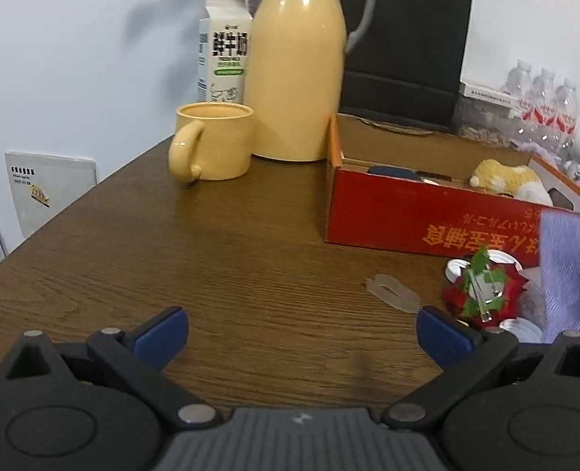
Prompt: Range to the black bag @ (406, 43), in mm? Digits only.
Response: 512

Prompt: How far from the yellow jug @ (296, 63) is the black bag @ (406, 43), in mm? Digits only.
Response: 230

Prompt: Would the table @ (219, 265) be farther from the viewpoint than the yellow jug @ (296, 63)?
Response: Nope

Prompt: Distance from the table @ (219, 265) to the spot at pixel (338, 9), in mm? Digits only.
Response: 371

Prompt: From where this photo was taken, how far away is the spot at pixel (538, 194), in mm? Digits only.
Response: 365

Prompt: Would you say the spot at pixel (477, 232) lies more than 700 millimetres from where the camera is?
Response: Nope

Prompt: For this image, determine the depth of the spot at pixel (335, 108). [mm] Digits only.
Response: 479

